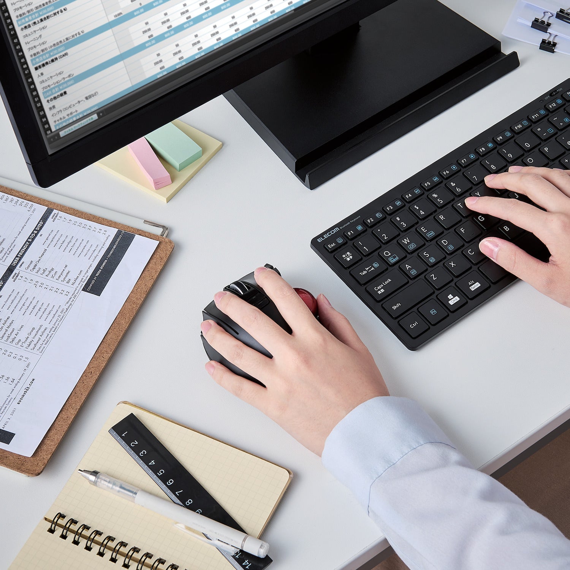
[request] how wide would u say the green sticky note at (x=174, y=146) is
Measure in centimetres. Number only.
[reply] 2.9
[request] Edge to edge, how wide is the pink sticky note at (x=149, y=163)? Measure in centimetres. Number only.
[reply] 1.8
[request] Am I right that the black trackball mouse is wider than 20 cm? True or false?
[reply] false
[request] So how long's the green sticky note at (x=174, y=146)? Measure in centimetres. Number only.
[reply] 4.6
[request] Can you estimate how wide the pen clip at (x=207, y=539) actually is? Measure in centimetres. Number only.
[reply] 0.5
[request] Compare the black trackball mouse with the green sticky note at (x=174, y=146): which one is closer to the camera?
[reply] black trackball mouse
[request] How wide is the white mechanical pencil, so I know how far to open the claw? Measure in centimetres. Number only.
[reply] 1.2
